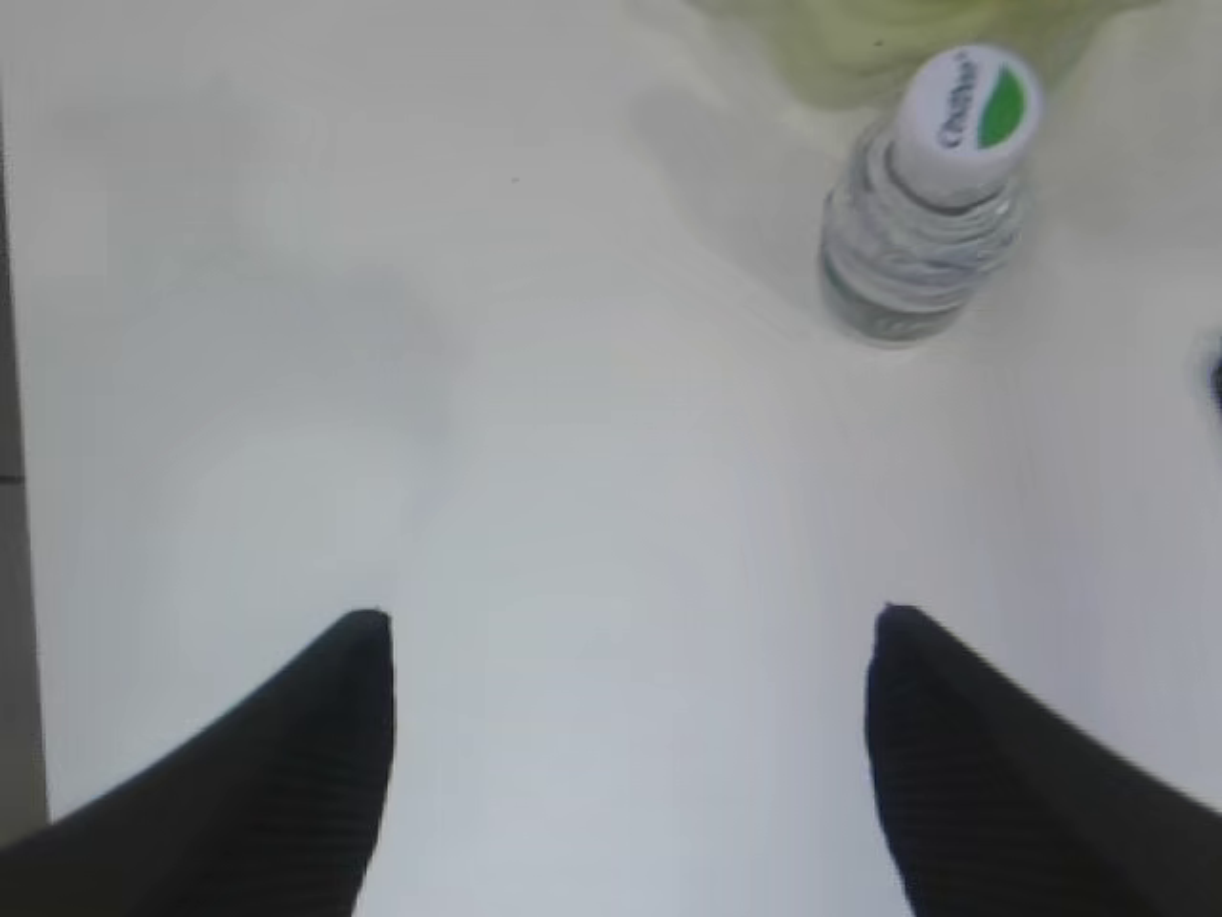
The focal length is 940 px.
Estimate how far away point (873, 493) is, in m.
0.393
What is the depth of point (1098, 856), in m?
0.069
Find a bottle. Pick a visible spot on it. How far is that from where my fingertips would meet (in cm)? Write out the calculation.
Where the fingertips would meet: at (629, 674), depth ≈ 12.0 cm
Bottle: at (927, 209), depth ≈ 25.6 cm
Ahead = object depth - fingertip depth = 25.6 - 12.0 = 13.6 cm
Right of the fingertips ≈ 8.3 cm
Down from the fingertips ≈ -9.1 cm
Total distance = sqrt(ahead^2 + right^2 + down^2) = sqrt(13.6^2 + 8.3^2 + (-9.1)^2) = 18.3 cm
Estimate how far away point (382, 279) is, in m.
0.443
